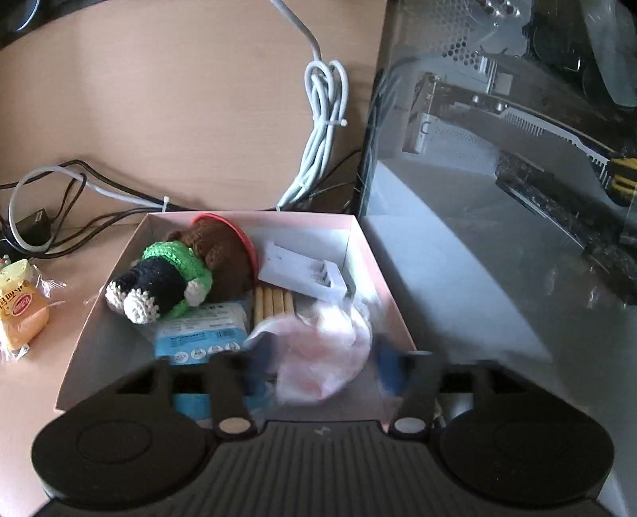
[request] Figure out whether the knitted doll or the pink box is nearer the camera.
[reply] The knitted doll
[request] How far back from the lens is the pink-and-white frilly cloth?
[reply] Approximately 127 millimetres
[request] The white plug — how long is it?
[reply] Approximately 75 millimetres
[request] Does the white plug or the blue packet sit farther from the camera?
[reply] The white plug
